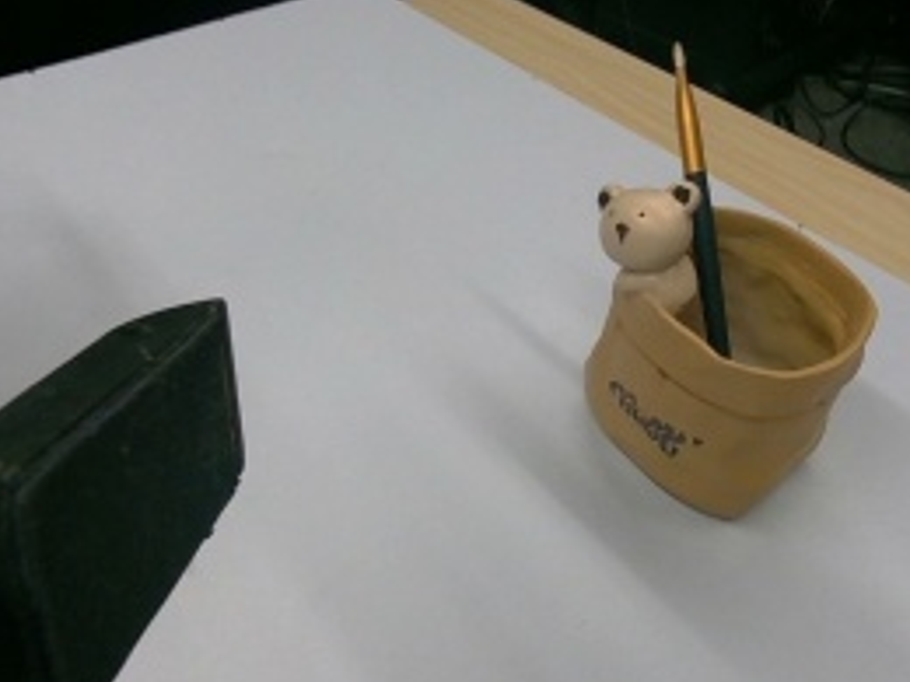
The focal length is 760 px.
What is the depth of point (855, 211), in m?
0.424
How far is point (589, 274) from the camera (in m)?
0.349
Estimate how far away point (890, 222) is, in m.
0.417
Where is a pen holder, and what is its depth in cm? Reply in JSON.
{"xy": [712, 417], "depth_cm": 22.5}
